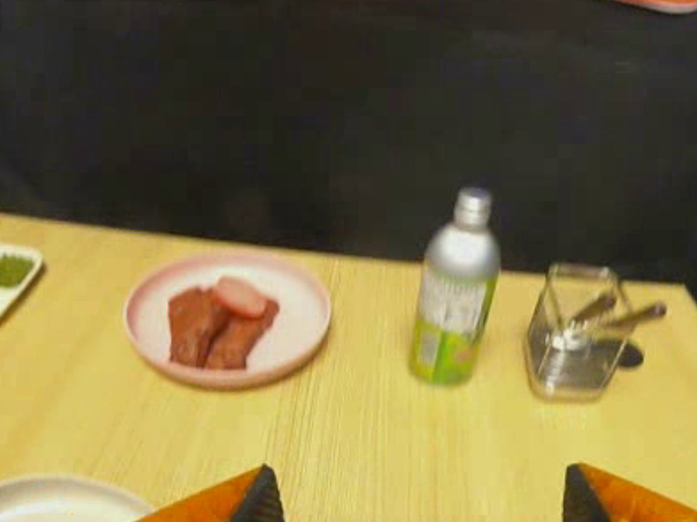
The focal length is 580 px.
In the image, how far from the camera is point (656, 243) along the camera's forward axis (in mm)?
670

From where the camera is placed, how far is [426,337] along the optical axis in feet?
1.55

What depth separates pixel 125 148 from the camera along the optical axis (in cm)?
75.9

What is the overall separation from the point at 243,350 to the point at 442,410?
182 mm

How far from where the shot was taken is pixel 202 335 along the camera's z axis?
502 mm

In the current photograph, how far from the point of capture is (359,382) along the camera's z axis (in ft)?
1.62

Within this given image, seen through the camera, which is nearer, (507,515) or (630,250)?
(507,515)

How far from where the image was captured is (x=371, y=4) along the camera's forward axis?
22.92 inches

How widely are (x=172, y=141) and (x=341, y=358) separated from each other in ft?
1.37

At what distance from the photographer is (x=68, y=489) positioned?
1.096 ft

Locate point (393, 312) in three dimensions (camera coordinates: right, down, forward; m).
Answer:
(0.045, 0.061, 0.594)

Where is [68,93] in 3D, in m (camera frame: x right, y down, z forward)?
(-0.404, -0.262, 0.731)

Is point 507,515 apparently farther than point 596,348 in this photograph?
No

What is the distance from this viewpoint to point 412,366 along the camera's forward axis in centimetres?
49.8

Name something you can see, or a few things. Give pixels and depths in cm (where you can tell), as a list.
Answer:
- tabletop (416, 465): 40.7 cm
- clear container (576, 339)
- bottle (457, 291): 44.3 cm
- white plate (15, 515): 31.5 cm

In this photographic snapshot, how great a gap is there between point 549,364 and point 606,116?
34.2 centimetres

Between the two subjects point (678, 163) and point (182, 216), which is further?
point (182, 216)

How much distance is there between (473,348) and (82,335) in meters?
0.37
